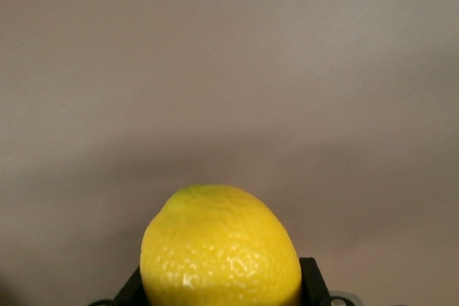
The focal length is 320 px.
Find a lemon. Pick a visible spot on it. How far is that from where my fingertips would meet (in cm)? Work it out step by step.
Where the fingertips would meet: at (229, 268), depth ≈ 16.4 cm
Lemon: at (220, 266), depth ≈ 11.2 cm
Ahead = object depth − fingertip depth = 11.2 − 16.4 = -5.2 cm
Right of the fingertips ≈ 0.0 cm
Down from the fingertips ≈ -1.9 cm
Total distance = √(ahead² + right² + down²) = √((-5.2)² + 0.0² + (-1.9)²) = 5.5 cm
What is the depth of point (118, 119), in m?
0.216
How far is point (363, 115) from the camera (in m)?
0.216
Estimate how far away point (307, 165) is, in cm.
22.1
